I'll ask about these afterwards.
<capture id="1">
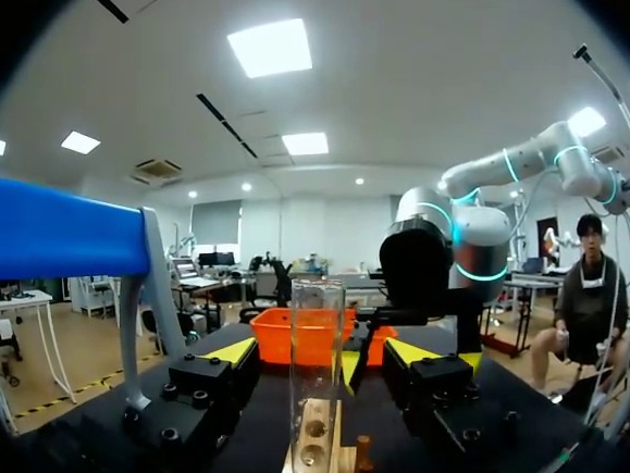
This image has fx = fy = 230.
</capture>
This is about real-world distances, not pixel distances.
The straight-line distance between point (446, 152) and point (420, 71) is 6.3 feet.
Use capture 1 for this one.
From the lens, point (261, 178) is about 14.1 feet away.
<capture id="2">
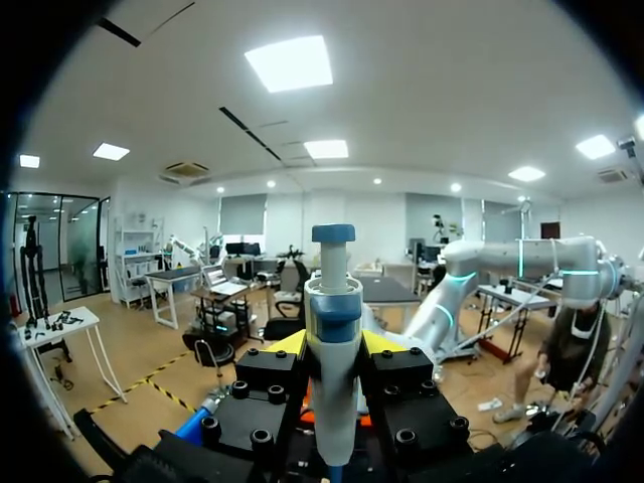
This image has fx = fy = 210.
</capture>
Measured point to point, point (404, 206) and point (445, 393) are 15.1 feet apart.
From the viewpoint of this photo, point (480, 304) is 12.0 feet away.
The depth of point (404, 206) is 17.1 feet.
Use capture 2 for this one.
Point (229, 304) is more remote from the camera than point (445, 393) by 4.7 feet.
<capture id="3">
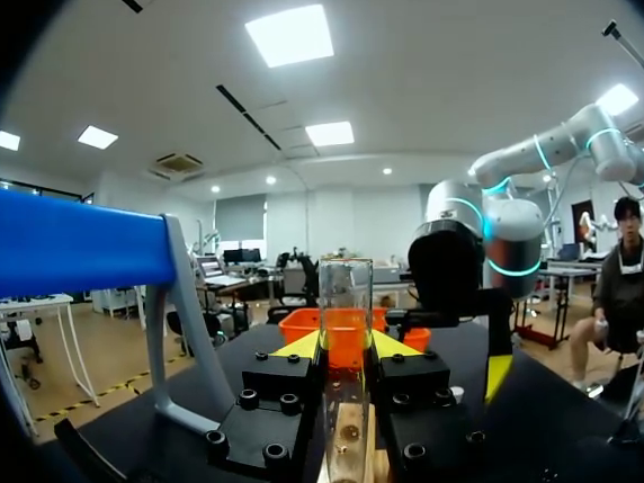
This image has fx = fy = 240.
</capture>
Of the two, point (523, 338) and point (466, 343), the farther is point (523, 338).
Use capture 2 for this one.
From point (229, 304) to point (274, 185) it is 10.1 feet.
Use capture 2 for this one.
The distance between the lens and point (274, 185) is 15.7 feet.
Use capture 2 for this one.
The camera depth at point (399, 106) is 5.7 feet.
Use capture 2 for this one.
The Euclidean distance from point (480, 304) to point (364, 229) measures 10.9 feet.
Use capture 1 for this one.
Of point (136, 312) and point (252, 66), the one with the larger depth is point (252, 66).
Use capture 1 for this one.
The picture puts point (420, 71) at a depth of 5.1 feet.
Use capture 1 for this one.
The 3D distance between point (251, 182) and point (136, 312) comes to 14.7 feet.
